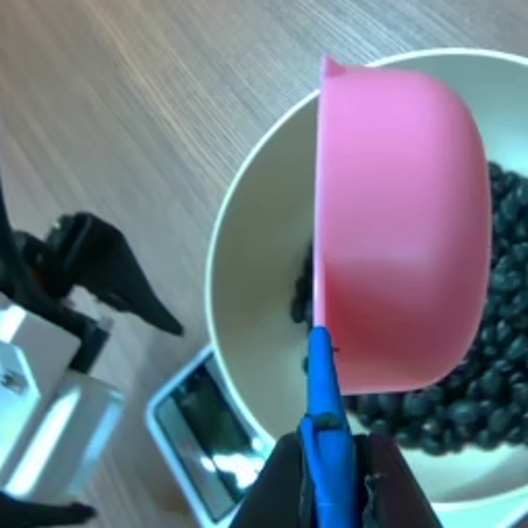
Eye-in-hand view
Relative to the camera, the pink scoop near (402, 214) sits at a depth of 12.6cm.
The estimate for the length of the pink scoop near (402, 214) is 6.6cm.
